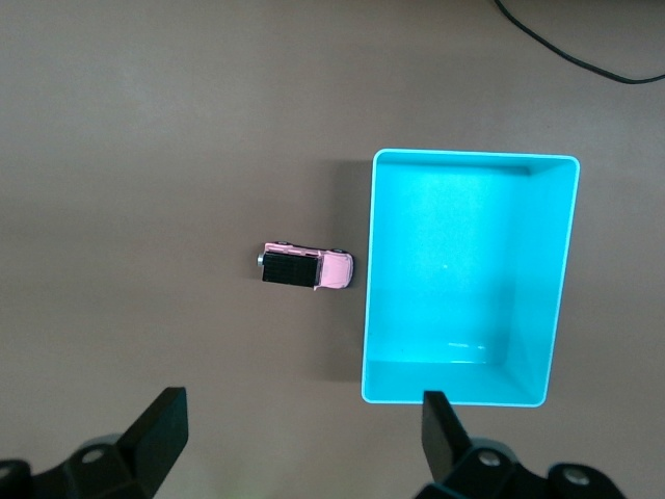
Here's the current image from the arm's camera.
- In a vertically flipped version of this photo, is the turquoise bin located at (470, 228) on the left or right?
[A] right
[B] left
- [A] right
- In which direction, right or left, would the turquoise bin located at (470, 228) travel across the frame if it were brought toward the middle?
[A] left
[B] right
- [A] left
